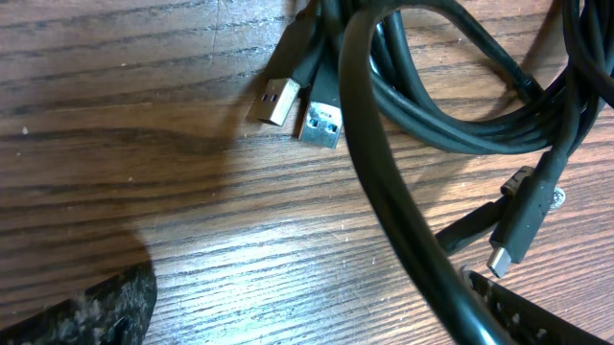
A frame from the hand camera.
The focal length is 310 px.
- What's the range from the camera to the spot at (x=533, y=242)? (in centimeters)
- Depth: 15.3 centimeters.
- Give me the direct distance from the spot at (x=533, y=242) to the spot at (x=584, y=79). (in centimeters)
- About 8.5 centimeters.
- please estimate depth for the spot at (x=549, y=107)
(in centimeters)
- Roughly 11.1 centimeters.
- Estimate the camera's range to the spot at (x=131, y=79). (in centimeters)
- It's roughly 8.3 centimeters from the lens.
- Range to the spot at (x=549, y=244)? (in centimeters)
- Looks like 15.7 centimeters.
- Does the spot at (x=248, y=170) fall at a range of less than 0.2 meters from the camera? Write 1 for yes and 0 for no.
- 1
